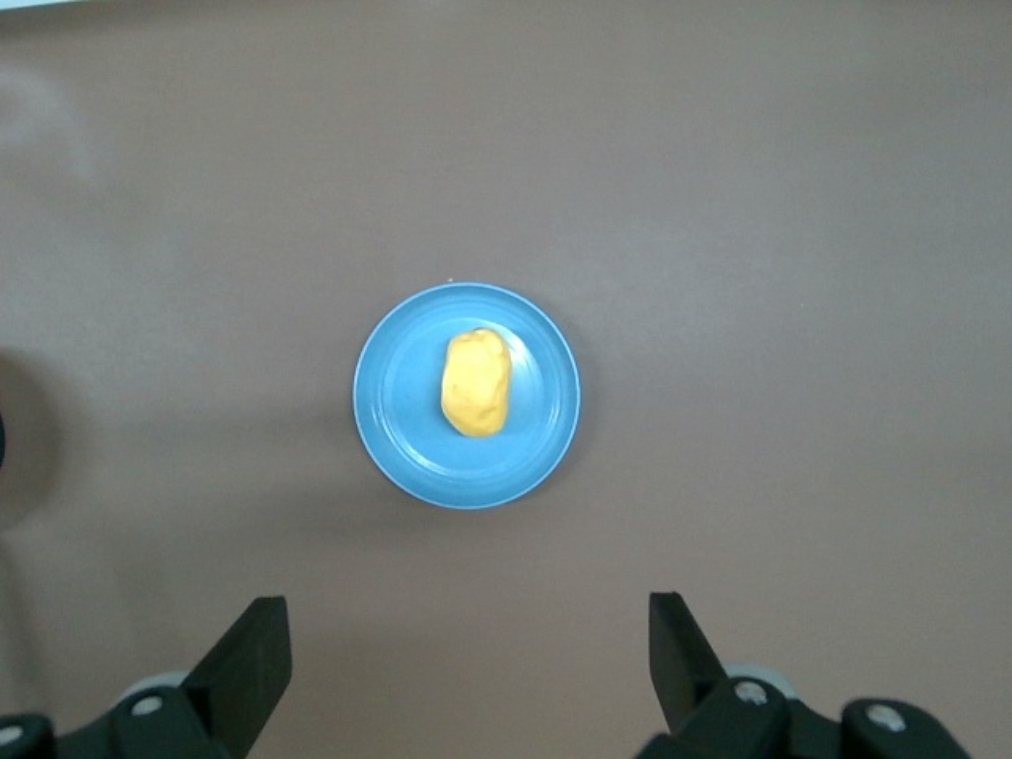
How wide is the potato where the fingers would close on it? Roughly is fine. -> approx. 56 millimeters
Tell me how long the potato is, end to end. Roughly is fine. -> approx. 90 millimeters
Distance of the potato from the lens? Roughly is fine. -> approx. 501 millimeters
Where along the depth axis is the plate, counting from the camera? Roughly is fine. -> approx. 549 millimeters
